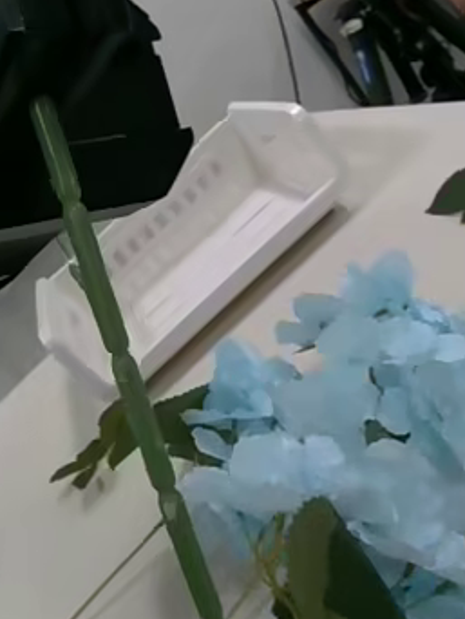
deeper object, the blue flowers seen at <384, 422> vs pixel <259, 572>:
pixel <259, 572>
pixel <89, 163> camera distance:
190 mm
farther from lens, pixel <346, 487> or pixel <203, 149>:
pixel <203, 149>
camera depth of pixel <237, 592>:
457 mm
